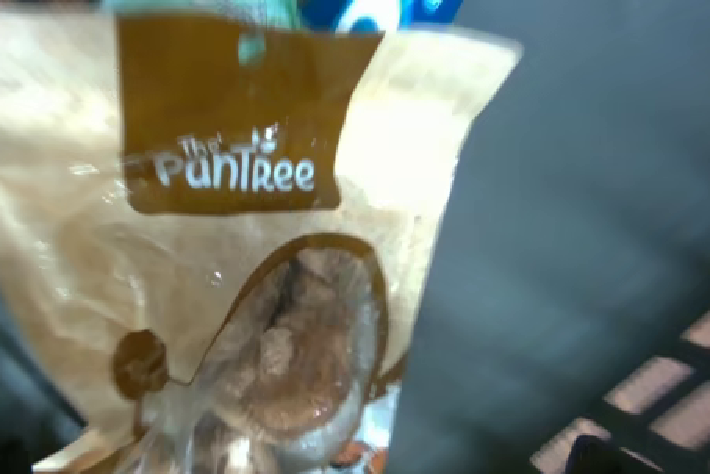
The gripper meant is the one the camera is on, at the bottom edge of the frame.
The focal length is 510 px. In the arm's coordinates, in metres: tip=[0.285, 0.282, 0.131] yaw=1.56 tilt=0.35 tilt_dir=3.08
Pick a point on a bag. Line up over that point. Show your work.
Bag: at (255, 307)
Going straight down, the gripper lands at: (284, 350)
Offset right in the picture ≈ -0.011 m
Offset up in the picture ≈ 0.016 m
Picture right, in the arm's axes = (cos(yaw), sin(yaw)) = (cos(1.56), sin(1.56)) = (0.011, 1.000)
Picture up, in the arm's axes = (-sin(yaw), cos(yaw)) = (-1.000, 0.011)
Move = offset right · picture right + offset up · picture up = -0.011 · (0.011, 1.000) + 0.016 · (-1.000, 0.011) = (-0.016, -0.011) m
Target = tip + move = (0.285, 0.282) + (-0.016, -0.011) = (0.269, 0.271) m
Distance to move = √((-0.016)² + (-0.011)²) = 0.019 m
Lined up to begin with (within 0.02 m)? 0.019 < 0.02, so yes
